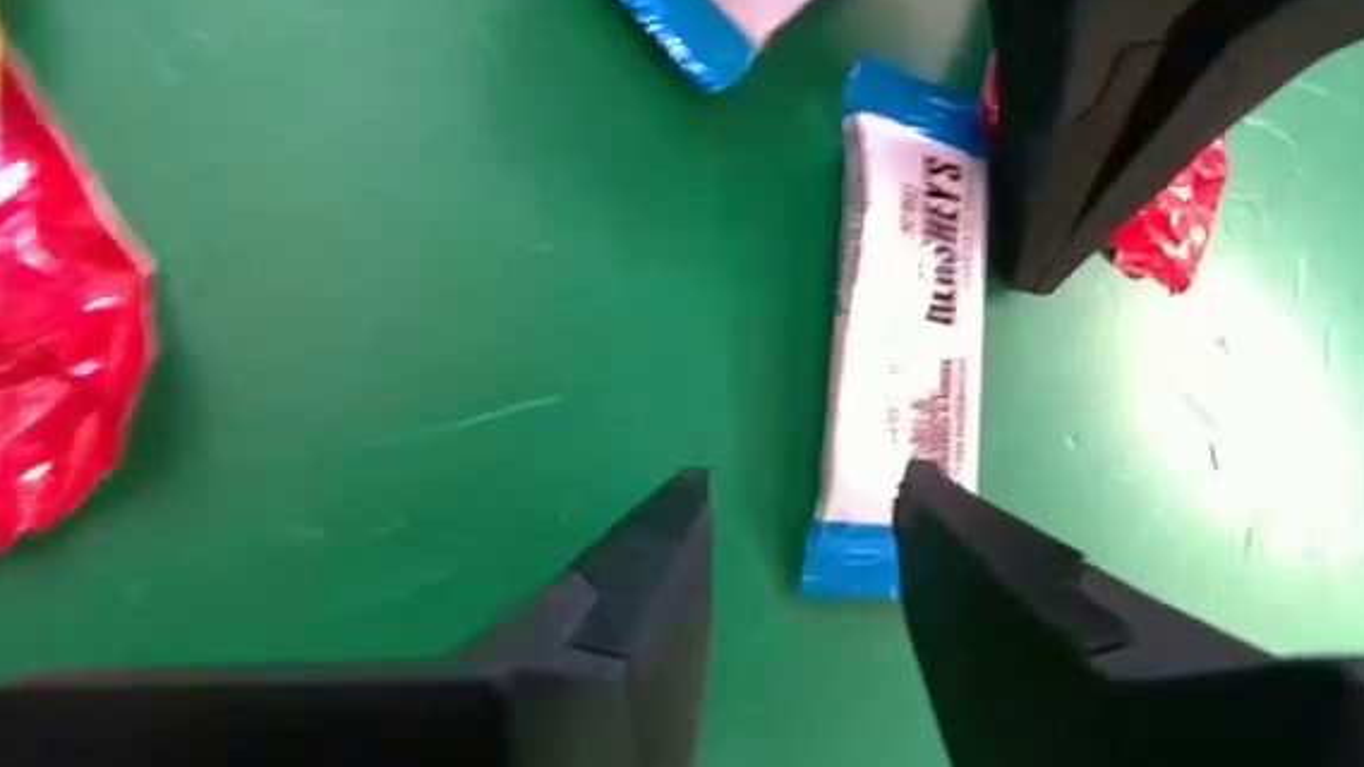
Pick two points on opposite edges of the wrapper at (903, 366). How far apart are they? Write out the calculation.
Real size ≈ 9.3 cm
Edge pixels: (882, 597), (930, 87)
Size in pixels = √((930 − 882)² + (597 − 87)²) = 512 px
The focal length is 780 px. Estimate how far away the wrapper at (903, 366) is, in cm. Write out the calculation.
Distance = focal length × real size / size in pixels = 780 × 9.3 / 512 = 14.2 cm
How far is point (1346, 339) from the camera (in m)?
0.20
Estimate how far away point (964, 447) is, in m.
0.14
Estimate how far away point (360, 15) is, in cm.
11.2
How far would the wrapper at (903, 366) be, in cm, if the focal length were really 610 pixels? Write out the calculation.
Distance = focal length × real size / size in pixels = 610 × 9.3 / 512 = 11.1 cm
